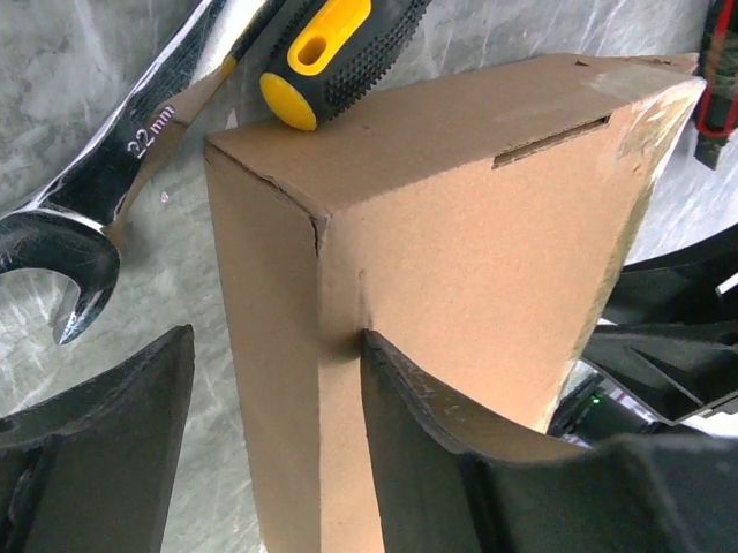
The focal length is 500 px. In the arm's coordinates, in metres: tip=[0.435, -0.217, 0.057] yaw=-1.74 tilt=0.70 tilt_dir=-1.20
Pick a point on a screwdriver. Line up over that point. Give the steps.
Screwdriver: at (333, 52)
Where the gripper would land: (275, 338)
Gap right in the picture ≈ 0.027 m
Gap up in the picture ≈ 0.077 m
Picture right, in the arm's axes = (cos(yaw), sin(yaw)) = (cos(-1.74), sin(-1.74)) = (-0.168, -0.986)
Picture up, in the arm's axes = (-sin(yaw), cos(yaw)) = (0.986, -0.168)
Move = gap right * picture right + gap up * picture up = 0.027 * (-0.168, -0.986) + 0.077 * (0.986, -0.168) = (0.071, -0.040) m
Goal = tip + move = (0.435, -0.217) + (0.071, -0.040) = (0.506, -0.257) m
Distance to move = sqrt(0.071^2 + (-0.040)^2) = 0.081 m
Lined up already (within 0.02 m)? 0.081 >= 0.02, so no
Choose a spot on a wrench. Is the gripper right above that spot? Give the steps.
Wrench: at (57, 219)
Where the gripper would land: (275, 338)
Gap right in the picture ≈ -0.045 m
Gap up in the picture ≈ 0.037 m
Picture right, in the arm's axes = (cos(yaw), sin(yaw)) = (cos(-1.74), sin(-1.74)) = (-0.168, -0.986)
Picture up, in the arm's axes = (-sin(yaw), cos(yaw)) = (0.986, -0.168)
Move = gap right * picture right + gap up * picture up = -0.045 * (-0.168, -0.986) + 0.037 * (0.986, -0.168) = (0.044, 0.038) m
Goal = tip + move = (0.435, -0.217) + (0.044, 0.038) = (0.479, -0.179) m
Distance to move = sqrt(0.044^2 + 0.038^2) = 0.058 m
Lined up (within 0.02 m)? 0.058 >= 0.02, so no
